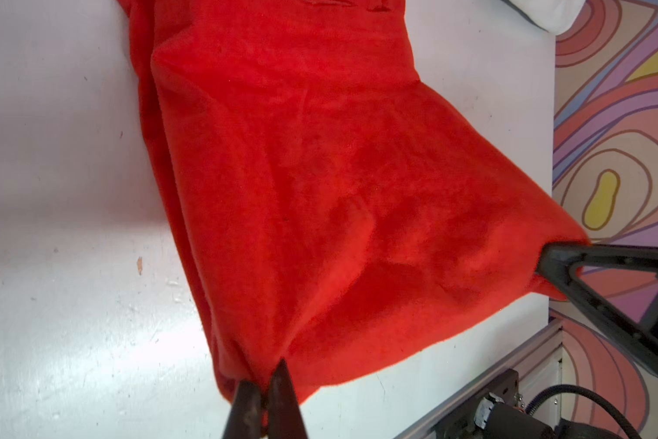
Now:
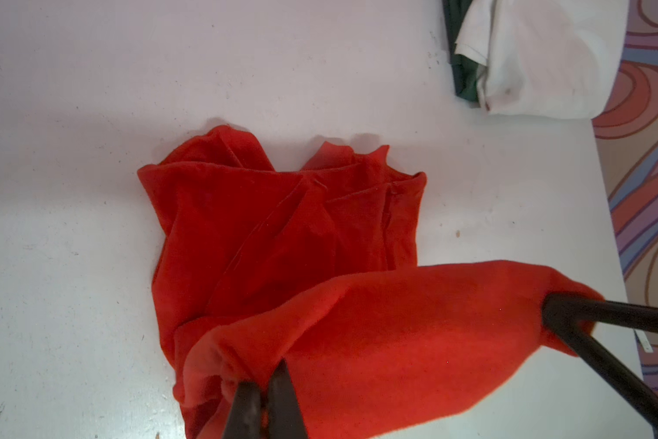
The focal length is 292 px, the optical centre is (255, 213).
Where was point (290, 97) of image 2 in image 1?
out of view
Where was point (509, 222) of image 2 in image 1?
[488, 114]
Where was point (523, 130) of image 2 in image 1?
[509, 28]
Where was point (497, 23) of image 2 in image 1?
out of view
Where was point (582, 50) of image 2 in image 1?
out of view
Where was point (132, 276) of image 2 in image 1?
[108, 50]
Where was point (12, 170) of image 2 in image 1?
out of view
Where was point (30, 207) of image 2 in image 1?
out of view
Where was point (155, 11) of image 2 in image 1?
out of view
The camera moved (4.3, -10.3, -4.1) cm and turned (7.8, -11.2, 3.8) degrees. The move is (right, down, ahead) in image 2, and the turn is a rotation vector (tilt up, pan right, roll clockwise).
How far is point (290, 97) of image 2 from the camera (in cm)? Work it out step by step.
Same point in image 1: out of view, so can't triangulate
Depth by eye ≈ 28.6 cm
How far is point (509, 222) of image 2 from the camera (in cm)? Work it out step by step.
Same point in image 1: (488, 114)
Lens distortion: small, but non-square pixels can throw off triangulation
Depth by eye ≈ 36.4 cm
